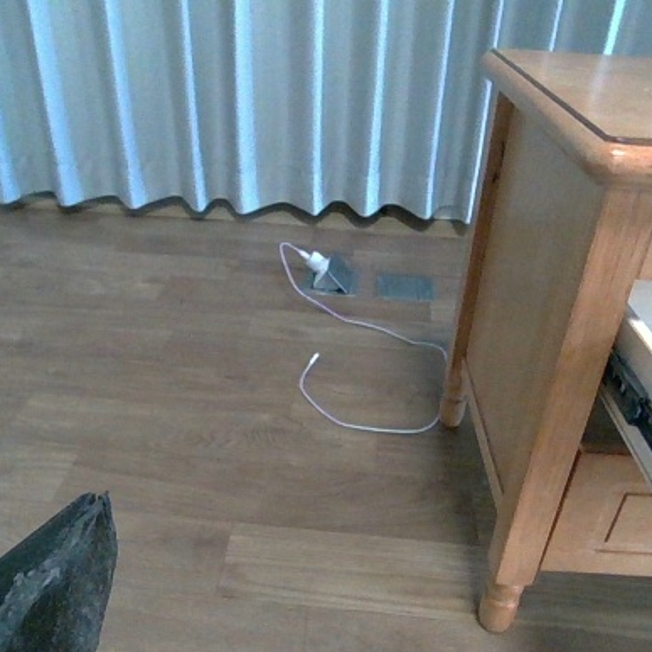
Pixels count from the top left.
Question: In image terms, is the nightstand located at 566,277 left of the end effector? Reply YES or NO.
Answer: NO

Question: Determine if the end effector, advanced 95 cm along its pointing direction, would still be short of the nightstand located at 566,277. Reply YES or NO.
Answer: NO

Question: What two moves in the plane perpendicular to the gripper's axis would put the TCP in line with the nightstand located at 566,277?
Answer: right by 17.5 cm / down by 10.4 cm

